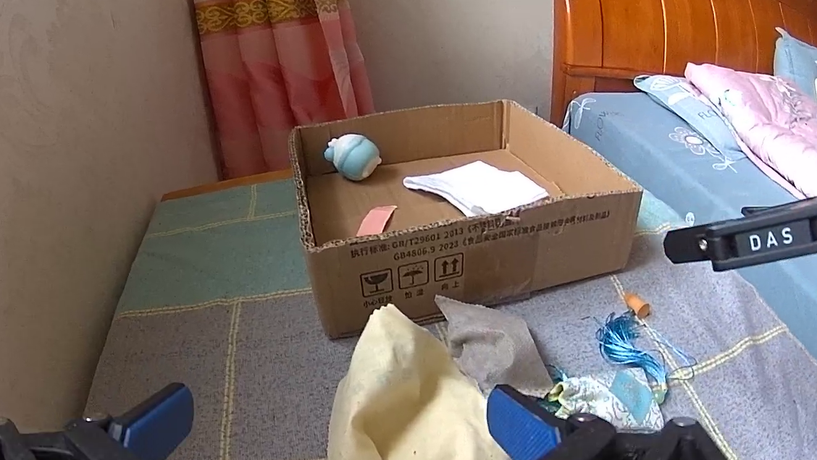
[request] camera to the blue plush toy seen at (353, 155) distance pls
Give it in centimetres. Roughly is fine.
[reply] around 45 centimetres
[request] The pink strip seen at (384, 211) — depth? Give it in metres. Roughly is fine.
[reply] around 0.40 metres
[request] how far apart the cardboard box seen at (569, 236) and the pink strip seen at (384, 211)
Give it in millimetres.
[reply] around 166 millimetres
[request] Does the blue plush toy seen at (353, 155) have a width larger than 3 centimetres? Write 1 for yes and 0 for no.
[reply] 1
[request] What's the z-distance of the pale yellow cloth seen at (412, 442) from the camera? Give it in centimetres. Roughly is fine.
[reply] around 23 centimetres
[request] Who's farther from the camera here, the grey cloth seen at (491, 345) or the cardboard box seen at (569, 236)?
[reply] the cardboard box
